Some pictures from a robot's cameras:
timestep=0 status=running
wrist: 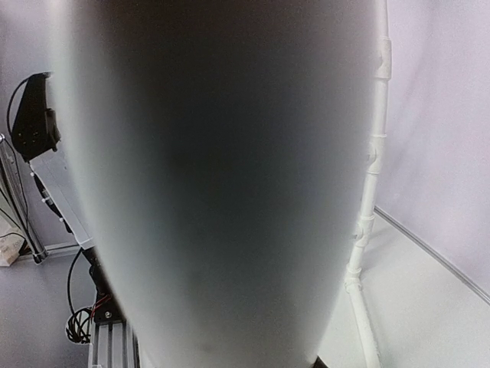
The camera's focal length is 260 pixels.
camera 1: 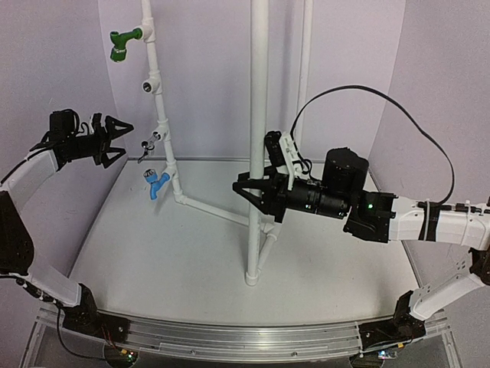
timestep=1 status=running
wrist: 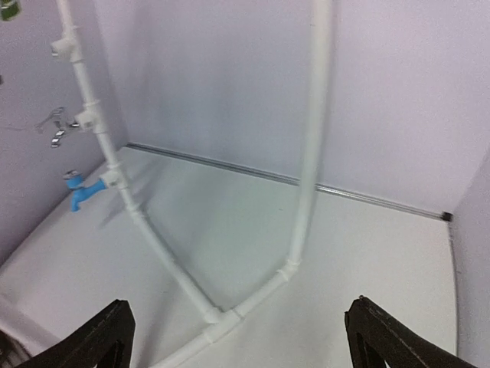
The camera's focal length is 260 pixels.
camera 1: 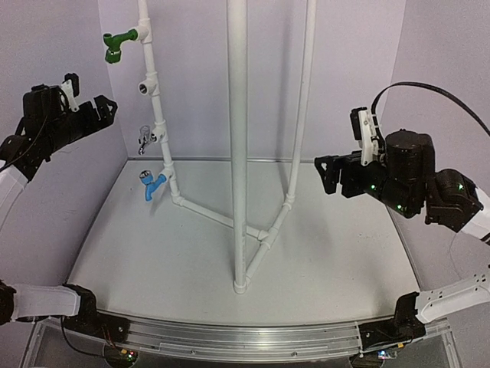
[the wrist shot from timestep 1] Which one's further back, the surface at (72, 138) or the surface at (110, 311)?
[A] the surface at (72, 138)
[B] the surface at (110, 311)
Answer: A
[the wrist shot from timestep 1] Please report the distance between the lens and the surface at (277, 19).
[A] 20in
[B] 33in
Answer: A
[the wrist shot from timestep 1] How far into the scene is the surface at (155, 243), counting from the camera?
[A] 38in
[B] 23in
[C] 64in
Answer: B
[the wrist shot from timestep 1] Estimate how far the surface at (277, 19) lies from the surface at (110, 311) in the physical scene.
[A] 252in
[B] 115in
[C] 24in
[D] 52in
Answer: C
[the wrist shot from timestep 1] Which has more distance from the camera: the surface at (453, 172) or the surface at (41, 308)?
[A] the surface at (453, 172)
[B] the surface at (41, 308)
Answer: A
